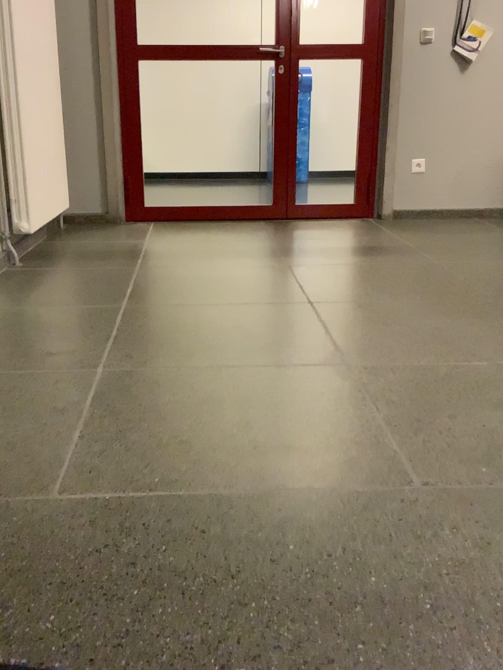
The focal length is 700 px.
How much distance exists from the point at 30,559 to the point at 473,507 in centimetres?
81

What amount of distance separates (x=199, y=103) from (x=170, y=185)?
1.90 ft

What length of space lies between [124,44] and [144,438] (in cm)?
330

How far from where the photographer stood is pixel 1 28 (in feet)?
10.1

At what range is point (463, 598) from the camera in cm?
111

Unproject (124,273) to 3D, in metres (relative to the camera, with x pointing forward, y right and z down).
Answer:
(3.13, -0.57, -0.28)

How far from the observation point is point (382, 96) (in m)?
4.36

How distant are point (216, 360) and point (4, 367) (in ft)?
2.02

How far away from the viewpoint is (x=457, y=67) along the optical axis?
4368mm

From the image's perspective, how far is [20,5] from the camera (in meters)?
3.22

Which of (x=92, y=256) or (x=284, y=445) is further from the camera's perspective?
(x=92, y=256)

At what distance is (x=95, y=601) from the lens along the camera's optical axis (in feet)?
3.54

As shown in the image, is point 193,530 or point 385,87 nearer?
point 193,530

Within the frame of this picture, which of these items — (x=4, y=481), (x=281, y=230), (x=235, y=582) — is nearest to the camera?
(x=235, y=582)

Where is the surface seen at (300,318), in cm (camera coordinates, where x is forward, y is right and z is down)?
(249, 18, -6)

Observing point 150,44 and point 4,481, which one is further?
point 150,44

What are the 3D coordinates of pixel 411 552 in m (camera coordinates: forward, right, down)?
(1.21, 0.27, 0.37)

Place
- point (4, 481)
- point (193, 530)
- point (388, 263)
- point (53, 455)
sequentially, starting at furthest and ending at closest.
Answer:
point (388, 263) > point (53, 455) > point (4, 481) > point (193, 530)

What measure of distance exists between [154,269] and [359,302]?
3.34 ft

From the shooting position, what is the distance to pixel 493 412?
1.74 metres

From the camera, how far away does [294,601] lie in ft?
3.57

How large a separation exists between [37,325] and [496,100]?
3.44 m

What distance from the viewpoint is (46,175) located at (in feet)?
12.0
